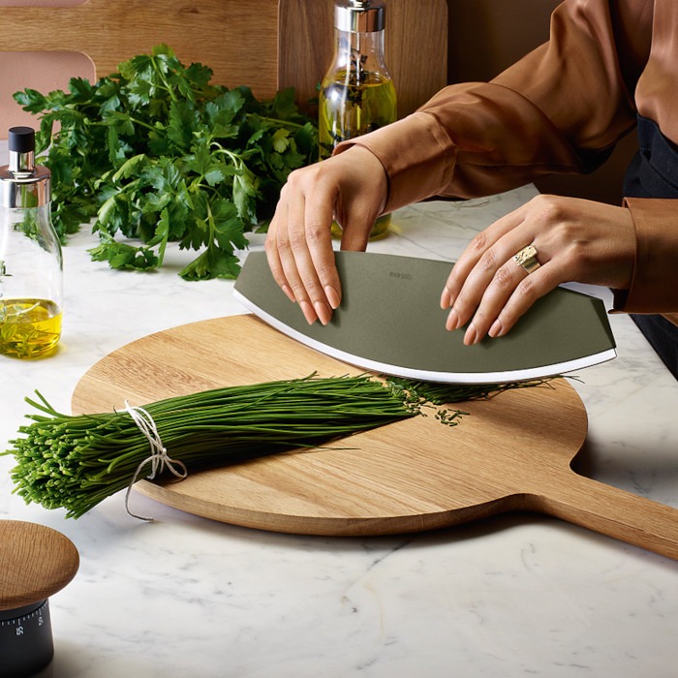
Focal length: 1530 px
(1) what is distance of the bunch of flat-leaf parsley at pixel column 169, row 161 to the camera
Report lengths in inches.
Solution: 56.7 in
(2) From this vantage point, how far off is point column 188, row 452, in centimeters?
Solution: 103.2 cm
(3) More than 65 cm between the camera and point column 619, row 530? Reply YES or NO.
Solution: YES
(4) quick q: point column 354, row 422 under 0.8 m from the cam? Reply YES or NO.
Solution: NO
